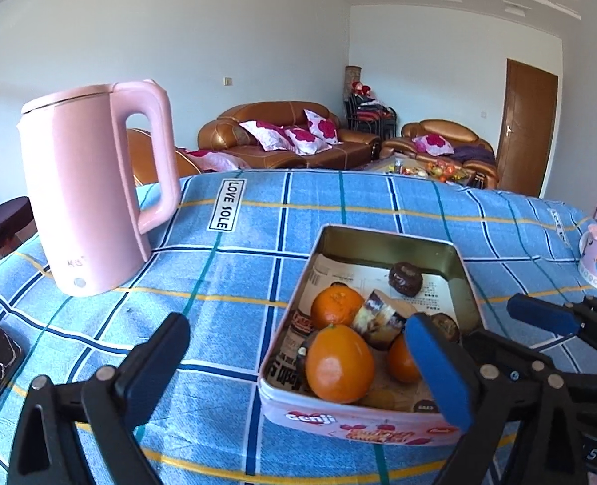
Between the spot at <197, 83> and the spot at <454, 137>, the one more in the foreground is the spot at <197, 83>.
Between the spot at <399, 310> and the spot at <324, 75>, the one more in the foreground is the spot at <399, 310>.
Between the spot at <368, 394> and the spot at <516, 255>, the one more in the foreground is the spot at <368, 394>.
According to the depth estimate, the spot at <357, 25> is 3.35 meters from the camera.
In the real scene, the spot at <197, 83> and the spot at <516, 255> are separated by 2.59 meters, point to point.
